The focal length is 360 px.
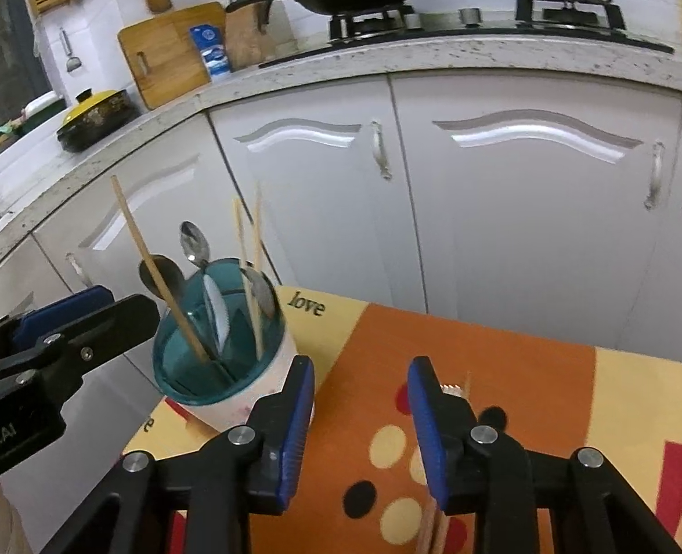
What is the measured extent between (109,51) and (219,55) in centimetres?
38.2

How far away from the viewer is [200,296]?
12.00 inches

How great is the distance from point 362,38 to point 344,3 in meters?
0.10

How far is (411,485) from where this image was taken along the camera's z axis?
0.25 m

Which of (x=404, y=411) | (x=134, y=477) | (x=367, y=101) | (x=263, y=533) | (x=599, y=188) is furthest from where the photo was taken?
(x=367, y=101)

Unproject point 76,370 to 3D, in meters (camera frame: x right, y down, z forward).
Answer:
(-0.089, 0.031, 0.093)

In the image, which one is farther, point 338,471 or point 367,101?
point 367,101

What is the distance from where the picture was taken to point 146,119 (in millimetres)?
587

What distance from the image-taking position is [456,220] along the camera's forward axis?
1.982 feet

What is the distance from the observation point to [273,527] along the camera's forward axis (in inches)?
9.67

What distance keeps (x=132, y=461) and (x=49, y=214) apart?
63.1cm

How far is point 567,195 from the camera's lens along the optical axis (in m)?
0.46

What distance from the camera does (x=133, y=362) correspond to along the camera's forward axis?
2.199 ft

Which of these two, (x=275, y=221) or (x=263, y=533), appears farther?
(x=275, y=221)

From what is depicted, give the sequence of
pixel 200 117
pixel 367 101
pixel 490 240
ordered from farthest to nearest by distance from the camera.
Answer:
pixel 200 117, pixel 490 240, pixel 367 101

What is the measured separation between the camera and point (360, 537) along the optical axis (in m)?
0.23

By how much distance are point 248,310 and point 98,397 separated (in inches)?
22.09

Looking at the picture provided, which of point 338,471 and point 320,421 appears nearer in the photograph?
point 338,471

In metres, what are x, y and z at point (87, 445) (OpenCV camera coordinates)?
(-0.551, 0.361, 0.566)

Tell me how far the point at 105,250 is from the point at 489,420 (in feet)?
2.25

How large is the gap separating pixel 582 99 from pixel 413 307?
0.59m

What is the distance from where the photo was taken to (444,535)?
0.684 ft

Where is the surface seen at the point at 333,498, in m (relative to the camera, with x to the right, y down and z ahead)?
(-0.008, 0.184, 0.257)
